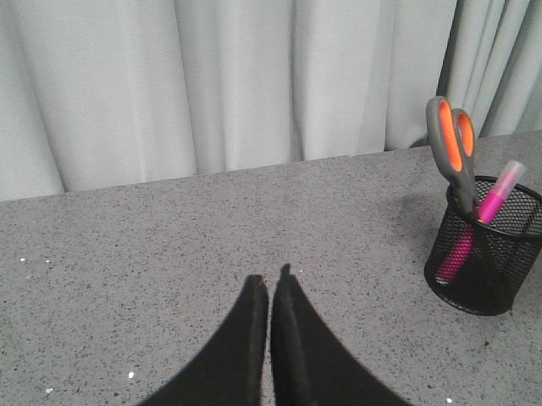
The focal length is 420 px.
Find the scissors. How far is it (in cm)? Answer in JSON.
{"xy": [450, 131], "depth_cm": 35.6}
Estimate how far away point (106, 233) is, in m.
0.443
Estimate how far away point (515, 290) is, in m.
0.370
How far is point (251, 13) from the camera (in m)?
0.447
